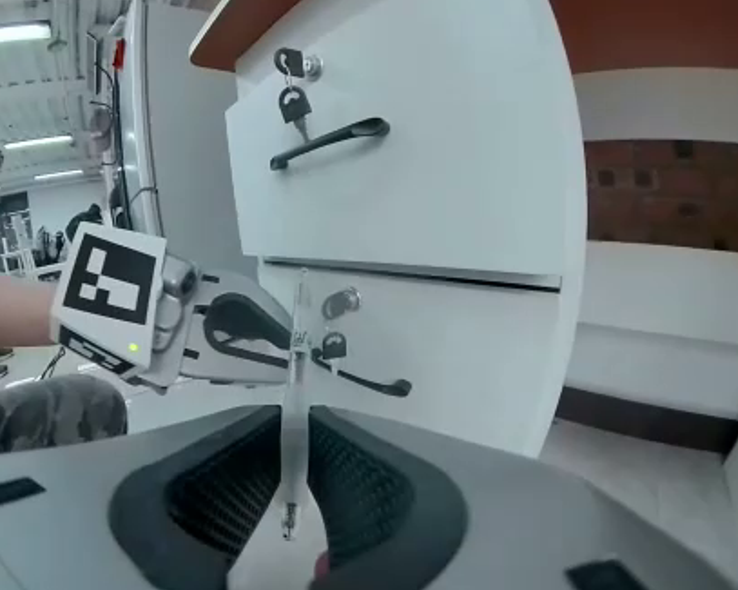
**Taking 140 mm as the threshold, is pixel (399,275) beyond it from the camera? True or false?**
true

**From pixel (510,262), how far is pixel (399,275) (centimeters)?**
8.1 cm

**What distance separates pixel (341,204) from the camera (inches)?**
7.7 in

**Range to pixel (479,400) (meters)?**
0.190 m

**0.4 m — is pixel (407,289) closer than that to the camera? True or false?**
true

